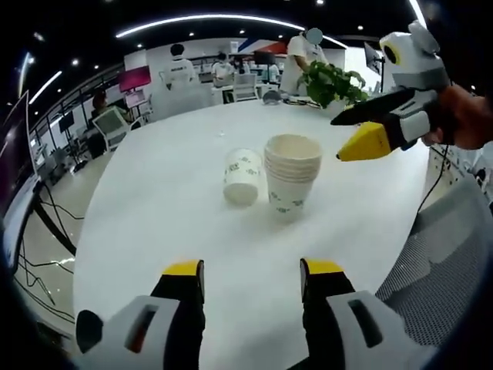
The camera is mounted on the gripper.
I need the length of the single paper cup at x=242, y=176. I need it in mm. Roughly is fine. 100
Can you tell whether the single paper cup at x=242, y=176 is broader than 100 millimeters? No
The white counter at x=154, y=223 or the green plant at x=331, y=80, which one's closer? white counter
